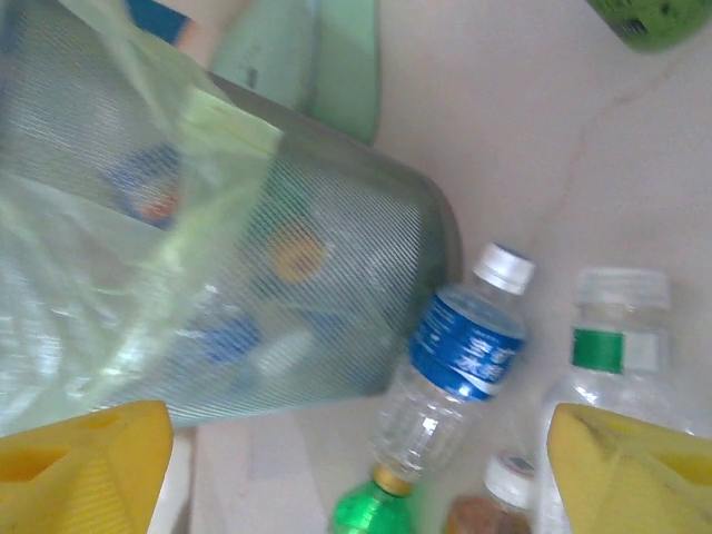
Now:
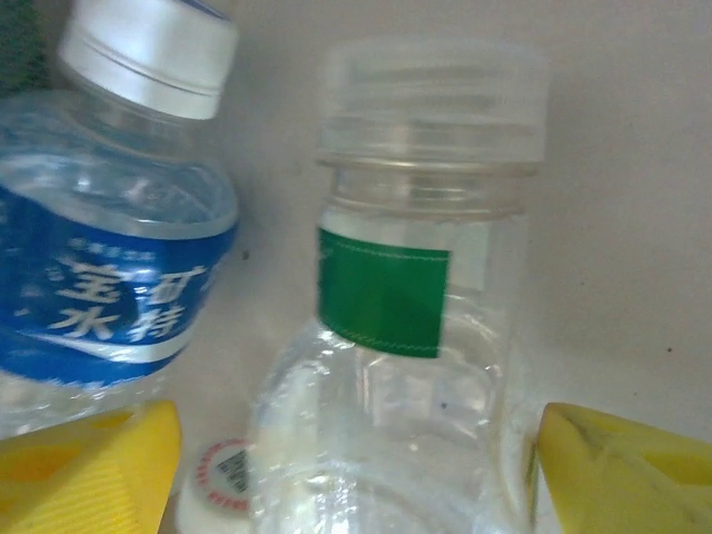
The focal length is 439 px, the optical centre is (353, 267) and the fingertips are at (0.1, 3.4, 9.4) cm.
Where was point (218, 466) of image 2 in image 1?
[508, 458]
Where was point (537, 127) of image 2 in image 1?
[665, 296]
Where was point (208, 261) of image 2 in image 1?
[515, 349]
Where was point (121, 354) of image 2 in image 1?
[477, 383]
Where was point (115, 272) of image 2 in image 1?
[484, 344]
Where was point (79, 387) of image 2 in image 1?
[456, 395]
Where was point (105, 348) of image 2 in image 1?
[472, 378]
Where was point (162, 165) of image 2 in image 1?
[502, 309]
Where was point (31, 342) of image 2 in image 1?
[449, 369]
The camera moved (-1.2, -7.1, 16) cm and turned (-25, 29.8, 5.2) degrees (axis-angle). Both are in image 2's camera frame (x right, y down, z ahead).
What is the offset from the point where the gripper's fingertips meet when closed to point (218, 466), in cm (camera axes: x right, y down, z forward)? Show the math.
In image 1: (508, 458)
Lens distortion: small
With the camera's turn undone = (508, 458) rotated by (25, -29.8, -5.2) degrees = (273, 246)
Disparity in y = 246 − 466 = -220 px
Pixels from centre = 246 − 267 = -21 px
Depth = (focal length × move down − pixels from centre × move ahead) / disparity = (439 × (-7.1) − (-21) × 16) / (-220) = (-3116.9 − (-336)) / (-220) = -2780.9 / (-220) = 12.6 cm
Right of the camera = (x − centre x) × depth / focal length = (218 − 353) × 12.6 / 439 = -3.9 cm
Down from the camera = (y − centre y) × depth / focal length = (466 − 267) × 12.6 / 439 = 5.7 cm
Offset = (right, down, depth) − fingertips = (-3.9, 5.7, 12.6) − (0.1, 3.4, 9.4) = (-4.0, 2.3, 3.2) cm
Between the fingers? no
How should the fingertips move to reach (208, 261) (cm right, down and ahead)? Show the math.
In image 1: (515, 349)
Lens distortion: small
With the camera's turn undone = (515, 349) rotated by (25, -29.8, -5.2) degrees = (274, 146)
Disparity in y = 146 − 261 = -115 px
Pixels from centre = 146 − 267 = -121 px
Depth = (focal length × move down − pixels from centre × move ahead) / disparity = (439 × (-7.1) − (-121) × 16) / (-115) = (-3116.9 − (-1936)) / (-115) = -1180.9 / (-115) = 10.3 cm
Right of the camera = (x − centre x) × depth / focal length = (208 − 353) × 10.3 / 439 = -3.4 cm
Down from the camera = (y − centre y) × depth / focal length = (261 − 267) × 10.3 / 439 = -0.1 cm
Offset = (right, down, depth) − fingertips = (-3.4, -0.1, 10.3) − (0.1, 3.4, 9.4) = (-3.5, -3.5, 0.9) cm
Between the fingers? no
